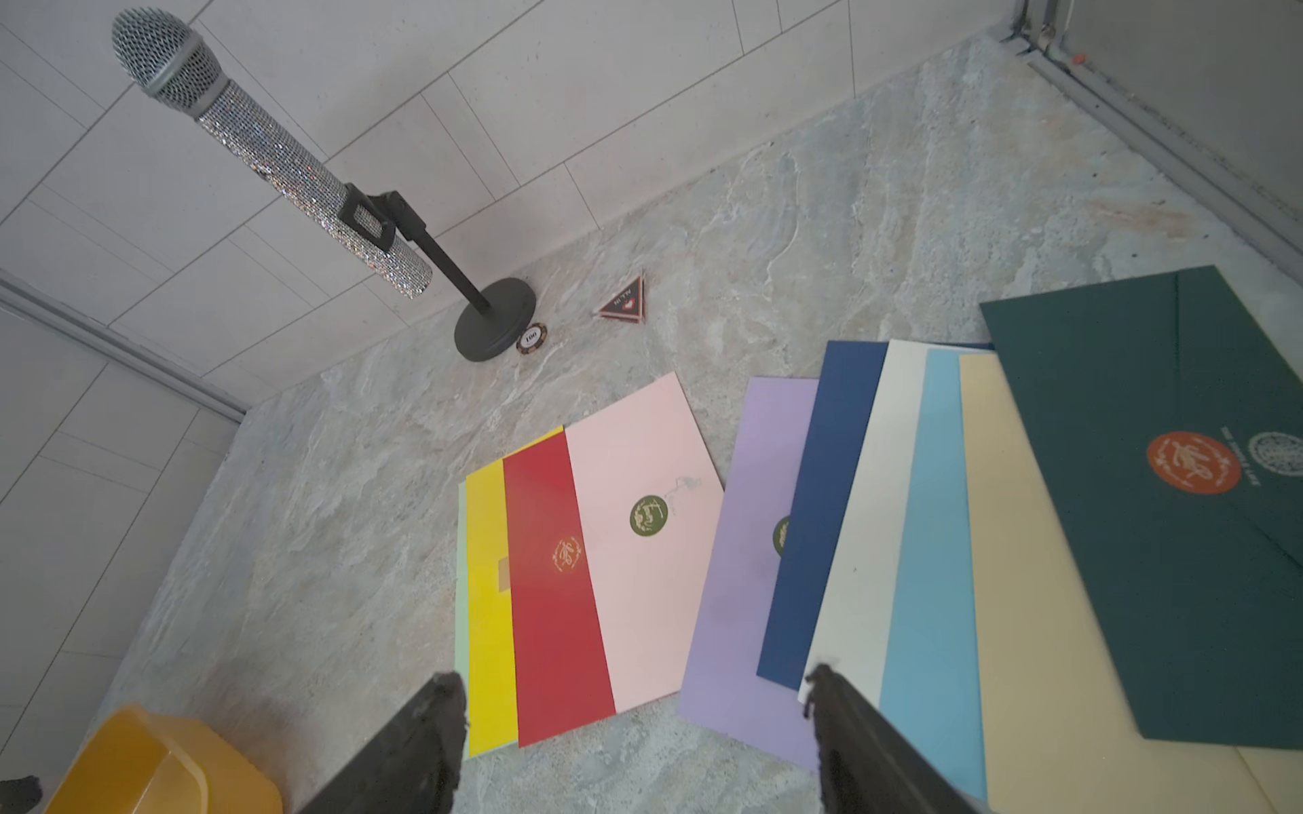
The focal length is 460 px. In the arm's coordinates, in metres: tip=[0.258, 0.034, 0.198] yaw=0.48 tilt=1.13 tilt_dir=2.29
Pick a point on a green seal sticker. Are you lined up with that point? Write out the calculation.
Green seal sticker: at (649, 515)
Going straight down, the gripper lands at: (794, 740)
Gap right in the picture: about -0.079 m
Gap up in the picture: about 0.131 m
Picture right, in the arm's axes = (cos(yaw), sin(yaw)) = (cos(0.48), sin(0.48)) = (0.887, 0.462)
Picture up, in the arm's axes = (-sin(yaw), cos(yaw)) = (-0.462, 0.887)
Move = gap right * picture right + gap up * picture up = -0.079 * (0.887, 0.462) + 0.131 * (-0.462, 0.887) = (-0.131, 0.080) m
Target = tip + move = (0.258, 0.034) + (-0.131, 0.080) = (0.127, 0.114) m
Length of the move = sqrt((-0.131)^2 + 0.080^2) = 0.153 m
Lined up (within 0.02 m)? 0.153 >= 0.02, so no
